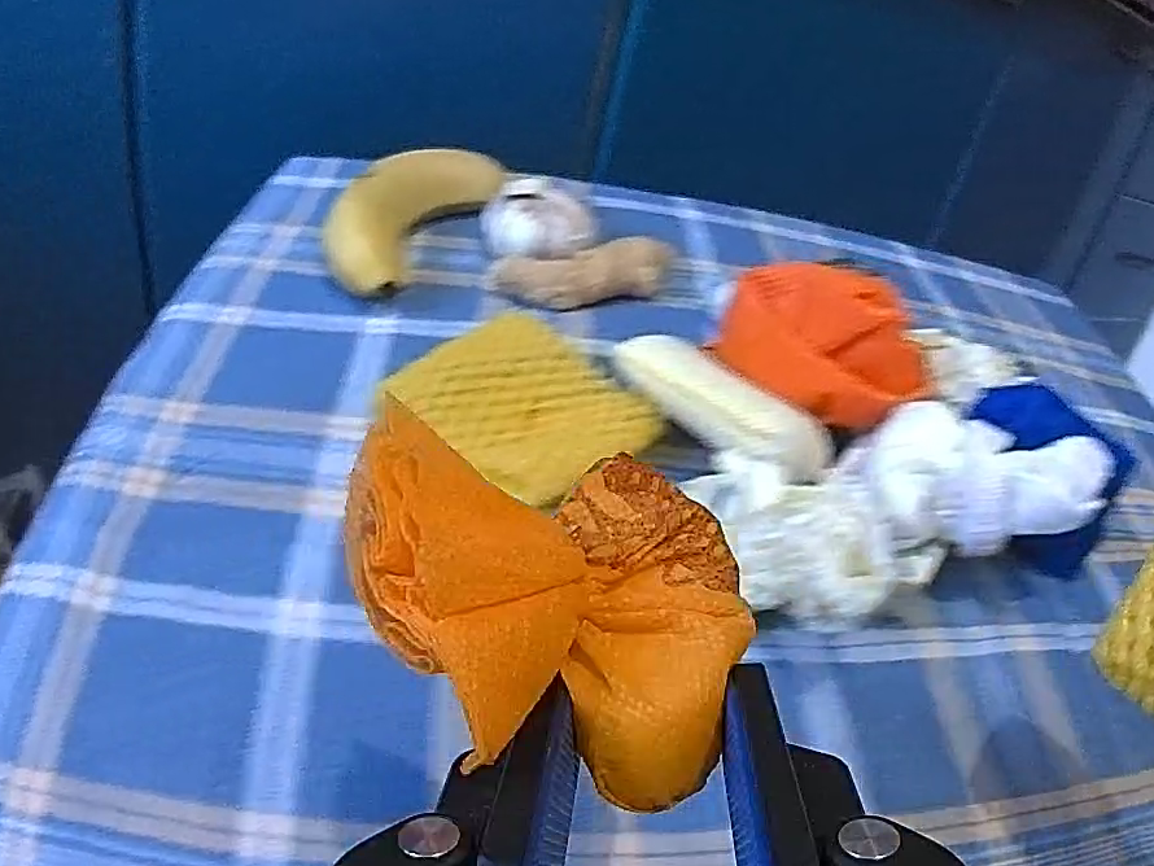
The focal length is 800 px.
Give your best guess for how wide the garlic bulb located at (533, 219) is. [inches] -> 2.2 inches
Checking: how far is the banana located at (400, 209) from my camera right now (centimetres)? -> 35.9 centimetres
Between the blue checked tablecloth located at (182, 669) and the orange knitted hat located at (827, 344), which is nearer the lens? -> The blue checked tablecloth
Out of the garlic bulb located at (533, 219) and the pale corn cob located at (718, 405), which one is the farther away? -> The garlic bulb
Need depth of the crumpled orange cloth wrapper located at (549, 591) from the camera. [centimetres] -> 10.8 centimetres
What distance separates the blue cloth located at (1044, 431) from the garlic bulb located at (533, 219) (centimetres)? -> 24.6 centimetres
